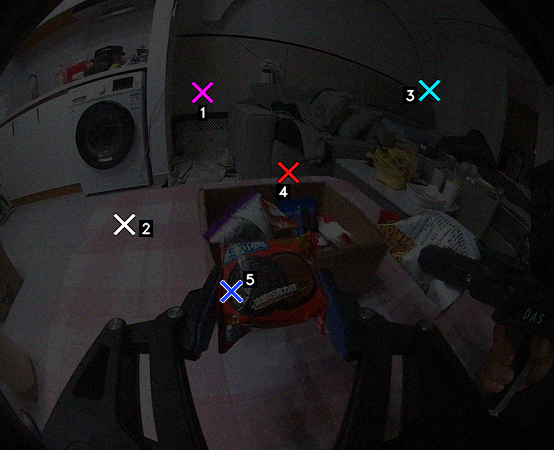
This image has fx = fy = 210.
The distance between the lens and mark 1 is 218 centimeters.
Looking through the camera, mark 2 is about 47 centimeters away.
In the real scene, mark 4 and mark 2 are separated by 180 centimeters, point to point.
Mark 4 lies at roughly 211 centimeters from the camera.
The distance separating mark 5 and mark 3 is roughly 547 centimeters.
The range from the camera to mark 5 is 10 centimeters.
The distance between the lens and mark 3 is 311 centimeters.
